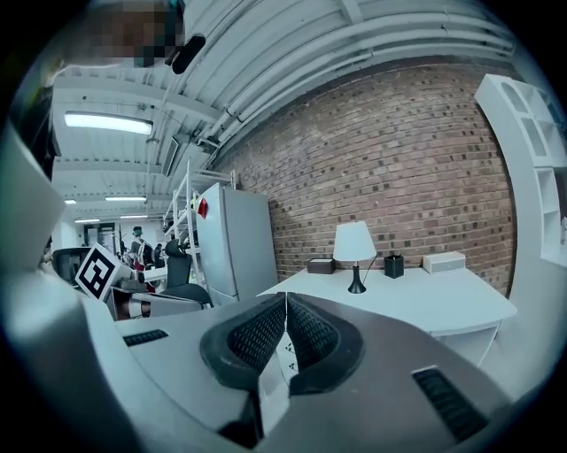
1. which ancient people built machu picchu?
the inca built machu picchu in the 15th century.
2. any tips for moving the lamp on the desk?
hold it by the dark base or stem instead of the shade, and watch the cord.
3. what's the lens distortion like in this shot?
strong fisheye, with dark corners
4. Camera distance of the lamp located at (354, 248)? I need it in inches.
22.3
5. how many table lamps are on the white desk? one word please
one
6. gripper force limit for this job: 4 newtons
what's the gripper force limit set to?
4 newtons
